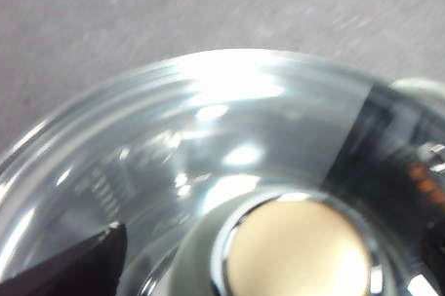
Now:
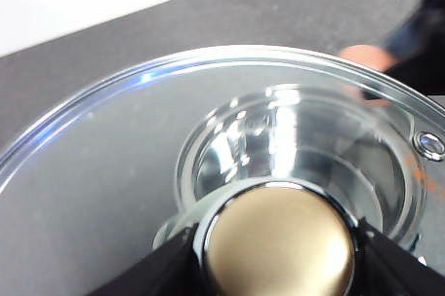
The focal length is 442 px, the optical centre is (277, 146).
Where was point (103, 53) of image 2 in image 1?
out of view
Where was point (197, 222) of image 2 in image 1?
moved
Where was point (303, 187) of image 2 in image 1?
moved
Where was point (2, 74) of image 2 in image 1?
out of view
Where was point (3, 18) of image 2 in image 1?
out of view
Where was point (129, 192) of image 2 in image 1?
out of view
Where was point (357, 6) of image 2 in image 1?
out of view
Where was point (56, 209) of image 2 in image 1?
out of view
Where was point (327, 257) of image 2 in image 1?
moved
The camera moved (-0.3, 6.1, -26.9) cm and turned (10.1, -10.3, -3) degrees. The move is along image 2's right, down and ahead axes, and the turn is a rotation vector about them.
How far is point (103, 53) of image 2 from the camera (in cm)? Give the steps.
Match in image 1: out of view, so can't triangulate
Depth by eye ≈ 75.6 cm
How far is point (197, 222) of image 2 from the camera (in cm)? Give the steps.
Match in image 1: it moved, so can't triangulate
Depth by eye ≈ 12.6 cm
